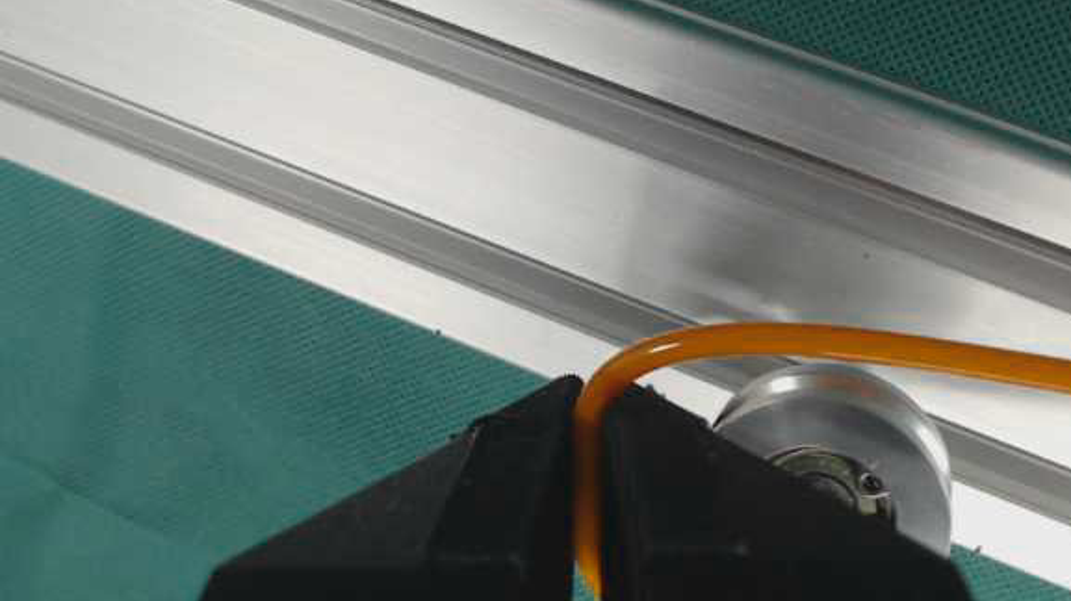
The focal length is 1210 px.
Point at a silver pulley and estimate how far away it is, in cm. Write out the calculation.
Location: (841, 434)
Edge pixels: (751, 380), (950, 488)
Apparent size = √((950 - 751)² + (488 - 380)²) = 226 px
Real size ≈ 2.7 cm
Distance from the camera = focal length · real size / apparent size = 1210 · 2.7 / 226 = 14.5 cm
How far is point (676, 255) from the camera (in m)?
0.17
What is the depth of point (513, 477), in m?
0.11
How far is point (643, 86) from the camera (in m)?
0.16
